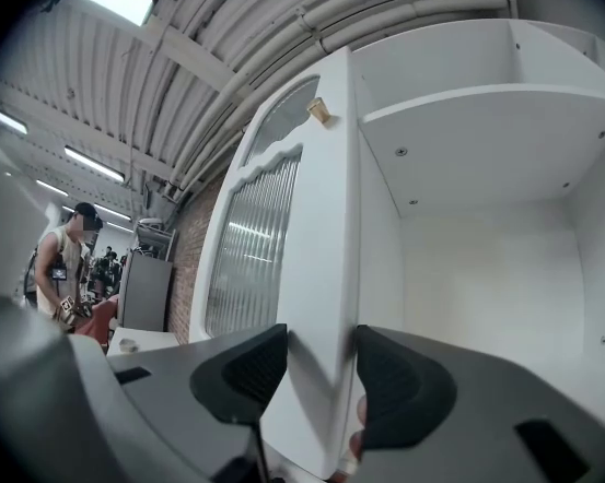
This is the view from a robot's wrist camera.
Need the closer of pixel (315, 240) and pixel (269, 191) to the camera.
pixel (315, 240)
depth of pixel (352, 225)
approx. 0.105 meters
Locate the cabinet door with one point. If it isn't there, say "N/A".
(294, 286)
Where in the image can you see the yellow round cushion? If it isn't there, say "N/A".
N/A
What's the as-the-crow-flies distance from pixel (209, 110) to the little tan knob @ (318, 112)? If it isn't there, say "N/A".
approx. 1.406 meters
